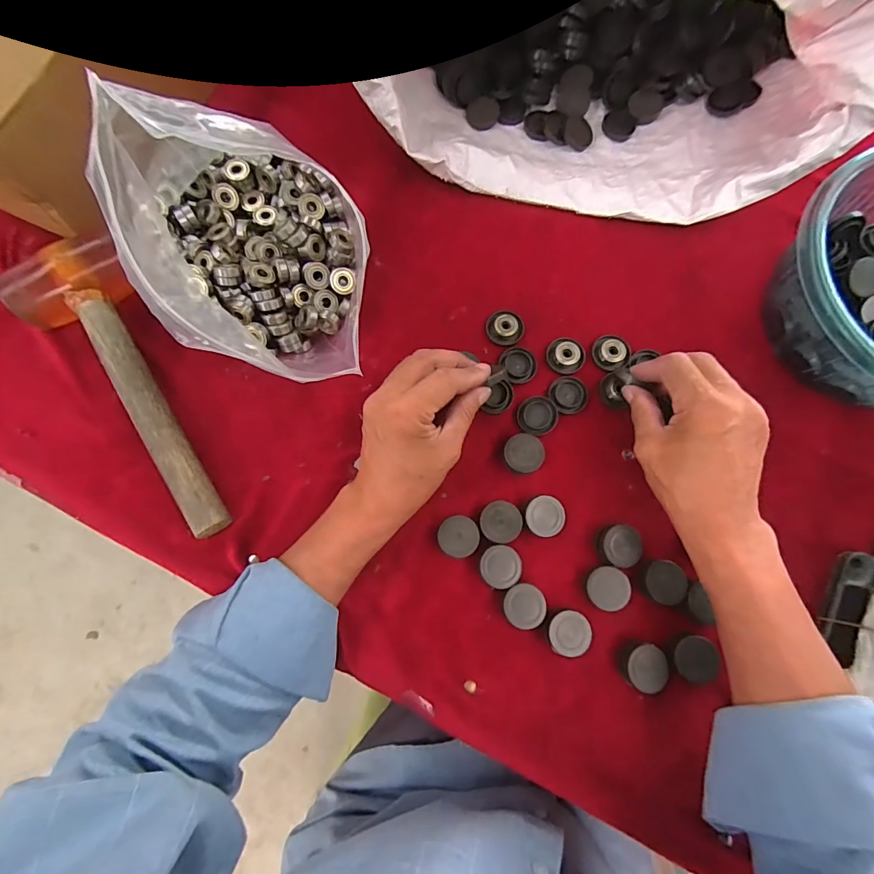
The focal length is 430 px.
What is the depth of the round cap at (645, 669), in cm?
32.4
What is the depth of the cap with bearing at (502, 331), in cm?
38.5
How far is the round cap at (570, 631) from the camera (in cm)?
33.0
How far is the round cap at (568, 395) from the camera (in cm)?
37.6
